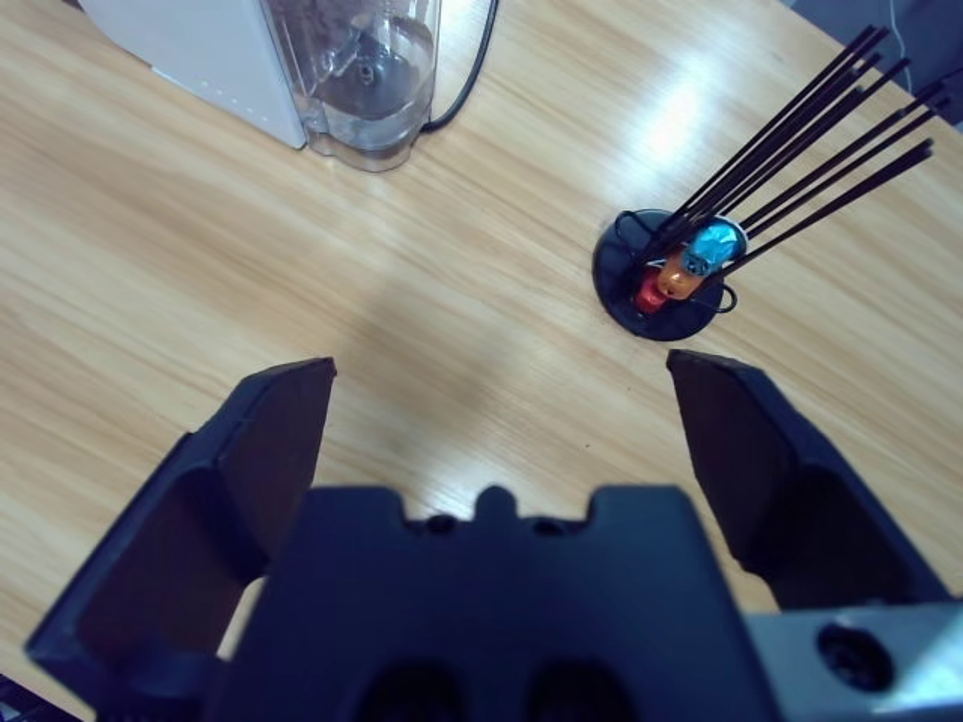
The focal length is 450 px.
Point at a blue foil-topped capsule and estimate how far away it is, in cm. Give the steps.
Location: (716, 244)
Endpoints: (700, 232), (722, 263)
Size in pixels = sqrt((722 - 700)^2 + (263 - 232)^2) = 38 px
Physical size: about 2.4 cm
Depth = focal length * physical size / size in pixels = 450 * 2.4 / 38 = 28.4 cm
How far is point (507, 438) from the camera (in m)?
0.324
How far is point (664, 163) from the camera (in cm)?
38.5
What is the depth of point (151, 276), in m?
0.296
